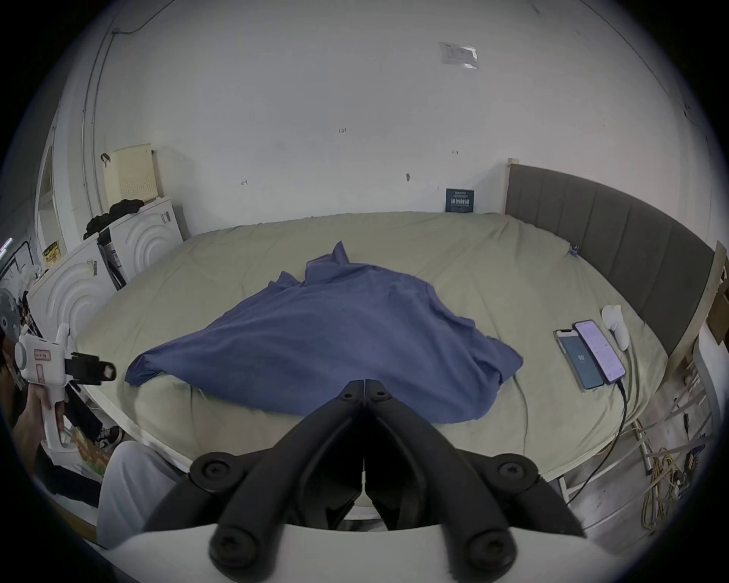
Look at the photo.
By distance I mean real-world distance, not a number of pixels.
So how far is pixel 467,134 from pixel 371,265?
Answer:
41.2 inches
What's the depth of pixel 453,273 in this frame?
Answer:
19.8 inches
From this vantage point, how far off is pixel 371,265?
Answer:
20.2 inches
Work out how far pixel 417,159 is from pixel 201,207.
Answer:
57.2 inches
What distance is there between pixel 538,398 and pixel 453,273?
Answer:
13.7 inches
